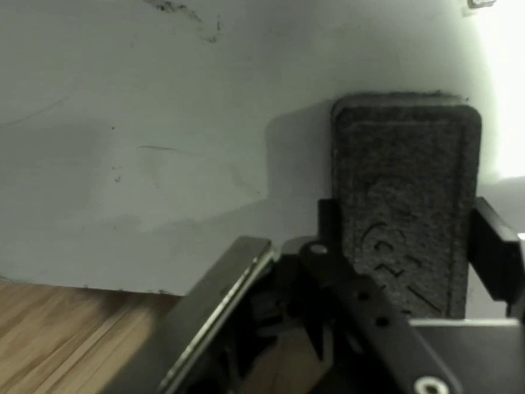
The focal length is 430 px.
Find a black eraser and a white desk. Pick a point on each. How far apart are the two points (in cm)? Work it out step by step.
Black eraser: pixel (409, 151), depth ≈ 13.8 cm
White desk: pixel (216, 127), depth ≈ 17.6 cm
Offset across the image ≈ 7.2 cm
Depth offset = 17.6 - 13.8 = 3.8 cm
Distance = √(offset across the image² + depth offset²) = √(7.2² + 3.8²) = 8.1 cm
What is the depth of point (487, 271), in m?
0.144
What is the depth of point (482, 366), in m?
0.084
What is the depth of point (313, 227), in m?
0.182
